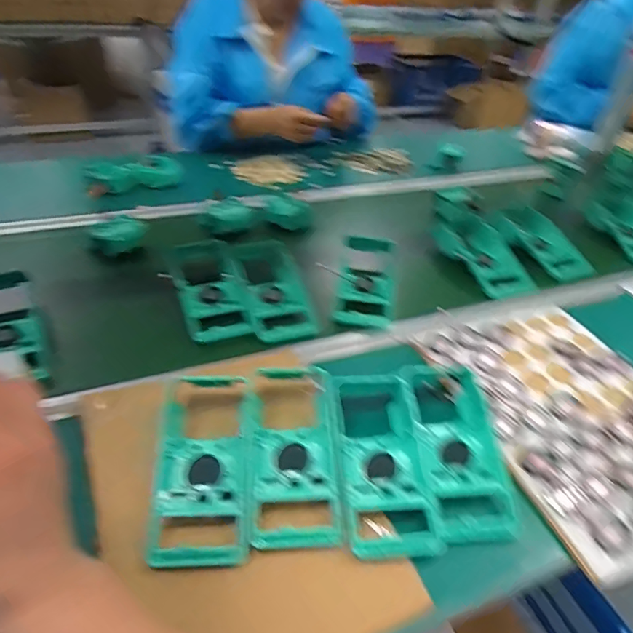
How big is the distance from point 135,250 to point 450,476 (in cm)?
59.8

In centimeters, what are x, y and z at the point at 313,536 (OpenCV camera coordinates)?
(-0.3, 19.1, 42.5)

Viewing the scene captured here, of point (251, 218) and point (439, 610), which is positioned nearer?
point (439, 610)

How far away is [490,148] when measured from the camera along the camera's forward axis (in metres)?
1.431

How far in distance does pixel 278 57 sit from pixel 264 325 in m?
0.935

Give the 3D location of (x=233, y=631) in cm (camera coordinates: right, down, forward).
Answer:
(-6.6, 25.4, 39.3)

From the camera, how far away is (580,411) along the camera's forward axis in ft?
1.823

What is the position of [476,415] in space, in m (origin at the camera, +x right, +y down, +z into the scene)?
(0.173, 0.108, 0.529)

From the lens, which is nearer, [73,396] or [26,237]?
[73,396]

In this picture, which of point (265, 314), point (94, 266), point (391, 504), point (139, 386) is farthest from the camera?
point (94, 266)

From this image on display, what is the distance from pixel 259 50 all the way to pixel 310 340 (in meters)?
0.933

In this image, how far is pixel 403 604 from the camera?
395 millimetres

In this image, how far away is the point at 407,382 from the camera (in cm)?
52.2

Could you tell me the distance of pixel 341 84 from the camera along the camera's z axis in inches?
51.90

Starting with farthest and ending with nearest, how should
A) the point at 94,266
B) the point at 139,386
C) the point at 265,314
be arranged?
the point at 94,266
the point at 265,314
the point at 139,386

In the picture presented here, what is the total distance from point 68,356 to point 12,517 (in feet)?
1.489

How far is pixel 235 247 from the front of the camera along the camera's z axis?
773 mm

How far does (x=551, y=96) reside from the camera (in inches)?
63.66

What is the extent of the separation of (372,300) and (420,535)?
368 millimetres

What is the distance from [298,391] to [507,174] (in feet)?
2.901

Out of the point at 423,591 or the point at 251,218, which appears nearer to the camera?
the point at 423,591

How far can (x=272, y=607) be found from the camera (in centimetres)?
40.2

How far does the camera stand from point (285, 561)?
41.7 centimetres
